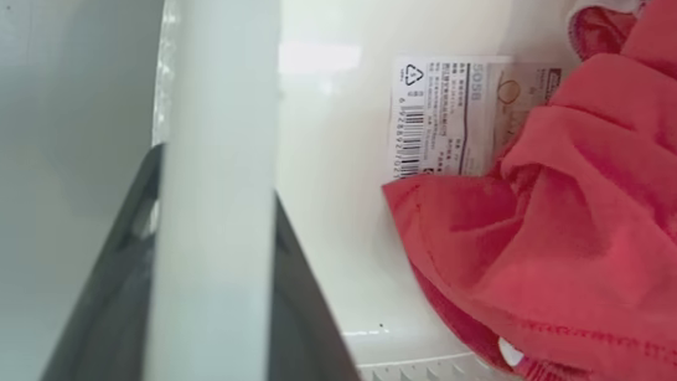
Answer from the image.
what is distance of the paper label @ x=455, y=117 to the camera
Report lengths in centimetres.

25.3 centimetres.

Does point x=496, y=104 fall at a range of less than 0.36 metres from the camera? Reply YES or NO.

YES.

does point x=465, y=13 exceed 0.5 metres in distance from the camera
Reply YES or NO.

NO.

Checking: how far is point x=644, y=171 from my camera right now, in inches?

7.4 inches.

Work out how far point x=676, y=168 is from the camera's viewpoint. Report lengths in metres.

0.184 metres.

